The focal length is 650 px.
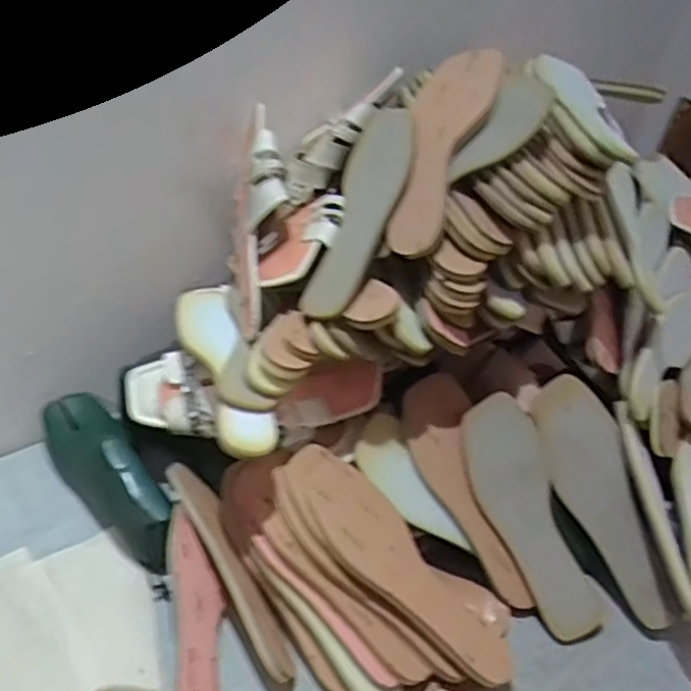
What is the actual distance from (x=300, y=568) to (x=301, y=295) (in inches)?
10.00

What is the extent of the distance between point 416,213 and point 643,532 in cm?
37.6

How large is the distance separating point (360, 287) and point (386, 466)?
18.7 cm

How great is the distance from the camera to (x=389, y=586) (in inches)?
22.57

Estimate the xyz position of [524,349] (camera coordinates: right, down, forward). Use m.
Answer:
(0.215, 0.004, 0.783)

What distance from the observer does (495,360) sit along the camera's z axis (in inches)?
29.14

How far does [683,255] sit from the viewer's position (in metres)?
0.78

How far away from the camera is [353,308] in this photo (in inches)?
23.16

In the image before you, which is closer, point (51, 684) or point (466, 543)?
point (51, 684)

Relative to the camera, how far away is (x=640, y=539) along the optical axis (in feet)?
2.06

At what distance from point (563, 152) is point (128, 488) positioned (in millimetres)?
528

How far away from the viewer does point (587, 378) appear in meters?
0.74

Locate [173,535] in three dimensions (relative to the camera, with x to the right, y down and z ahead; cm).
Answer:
(-15.9, 17.6, 60.4)

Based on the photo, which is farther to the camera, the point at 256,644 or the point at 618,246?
the point at 618,246

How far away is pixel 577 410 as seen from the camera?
66.0cm

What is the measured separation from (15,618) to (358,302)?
423 millimetres

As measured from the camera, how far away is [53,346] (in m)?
0.72

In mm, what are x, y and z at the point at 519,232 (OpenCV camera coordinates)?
(166, -108, 622)

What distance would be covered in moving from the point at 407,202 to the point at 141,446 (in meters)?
0.42

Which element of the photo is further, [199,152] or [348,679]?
[199,152]

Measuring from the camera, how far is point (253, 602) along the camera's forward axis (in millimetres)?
595
